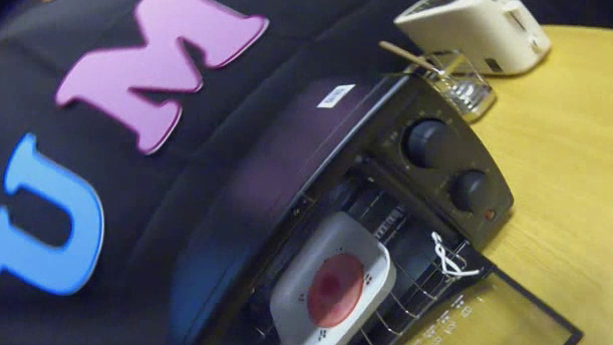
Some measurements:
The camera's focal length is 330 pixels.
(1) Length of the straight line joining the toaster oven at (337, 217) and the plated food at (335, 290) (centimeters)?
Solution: ~9.7 cm
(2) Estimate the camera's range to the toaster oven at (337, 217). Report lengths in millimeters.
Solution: 361 mm.
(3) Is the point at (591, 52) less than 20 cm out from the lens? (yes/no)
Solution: no
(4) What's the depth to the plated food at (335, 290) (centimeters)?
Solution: It's 29.7 cm away.
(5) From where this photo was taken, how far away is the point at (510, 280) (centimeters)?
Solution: Approximately 22.6 cm.
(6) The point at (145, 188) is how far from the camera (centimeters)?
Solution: The depth is 59.8 cm.
